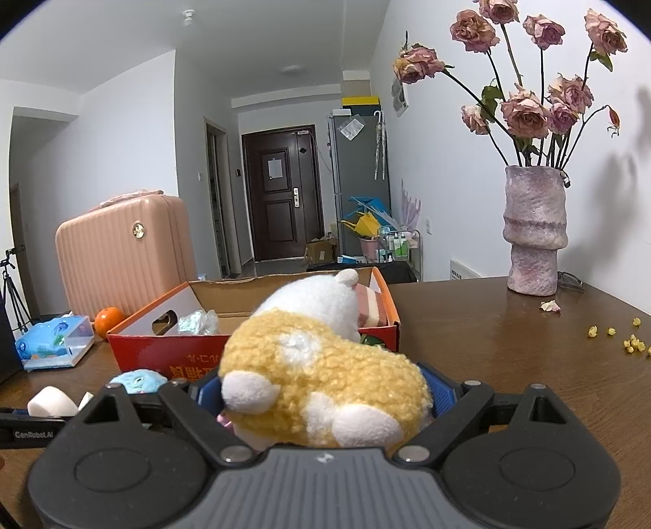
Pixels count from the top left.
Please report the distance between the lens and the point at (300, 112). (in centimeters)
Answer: 413.2 cm
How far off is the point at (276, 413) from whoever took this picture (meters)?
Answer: 0.099 m
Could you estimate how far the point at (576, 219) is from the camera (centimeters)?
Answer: 53.0 cm
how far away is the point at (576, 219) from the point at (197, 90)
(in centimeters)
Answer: 365.1 cm
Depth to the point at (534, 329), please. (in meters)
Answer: 0.359 m
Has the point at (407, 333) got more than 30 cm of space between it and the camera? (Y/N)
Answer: Y
